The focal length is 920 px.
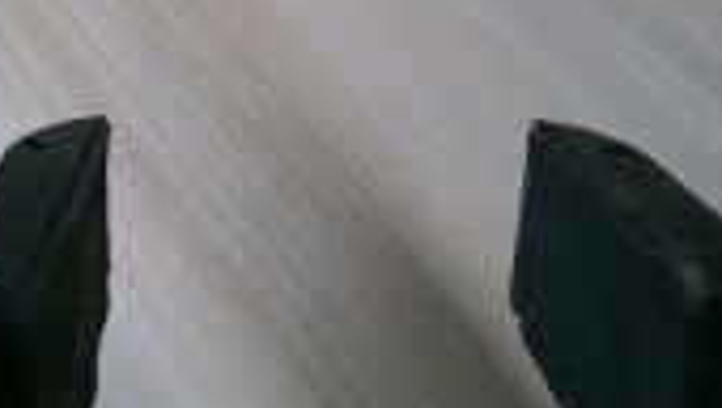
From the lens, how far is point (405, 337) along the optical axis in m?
0.138

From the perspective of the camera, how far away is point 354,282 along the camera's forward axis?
0.459 ft

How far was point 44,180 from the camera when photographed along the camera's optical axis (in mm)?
83

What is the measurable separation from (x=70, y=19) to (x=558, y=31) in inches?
3.15

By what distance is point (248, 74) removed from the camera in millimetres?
148

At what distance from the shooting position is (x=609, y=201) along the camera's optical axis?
86 millimetres

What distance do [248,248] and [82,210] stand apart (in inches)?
2.30

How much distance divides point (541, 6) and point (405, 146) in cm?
3.0

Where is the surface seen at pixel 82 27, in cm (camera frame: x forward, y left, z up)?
(15.1, 4.8, 3.0)

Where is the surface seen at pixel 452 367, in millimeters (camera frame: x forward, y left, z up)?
(137, -12, -23)

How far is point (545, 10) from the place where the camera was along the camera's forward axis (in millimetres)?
146

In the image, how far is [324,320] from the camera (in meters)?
0.139

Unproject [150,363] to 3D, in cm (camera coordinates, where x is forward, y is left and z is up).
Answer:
(14.0, 3.2, -2.4)

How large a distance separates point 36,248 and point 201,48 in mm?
82

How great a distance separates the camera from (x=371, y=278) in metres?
0.140

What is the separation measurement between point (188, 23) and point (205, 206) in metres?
0.031

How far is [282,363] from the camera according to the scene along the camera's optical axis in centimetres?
13.9

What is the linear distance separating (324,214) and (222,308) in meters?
0.021
